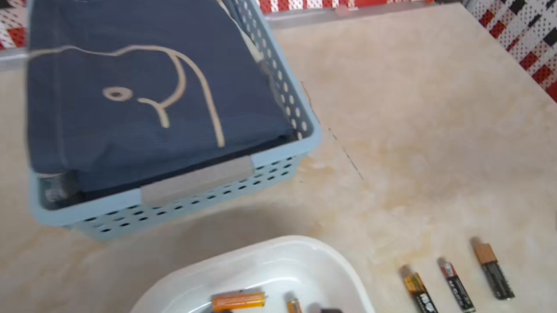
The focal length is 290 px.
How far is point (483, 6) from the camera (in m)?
0.566
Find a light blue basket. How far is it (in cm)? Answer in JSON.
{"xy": [178, 191], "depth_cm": 20.4}
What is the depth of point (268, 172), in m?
0.270
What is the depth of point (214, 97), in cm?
23.8
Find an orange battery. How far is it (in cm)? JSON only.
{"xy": [236, 301], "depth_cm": 24.0}
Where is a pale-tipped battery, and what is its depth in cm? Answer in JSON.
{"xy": [456, 285], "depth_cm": 27.6}
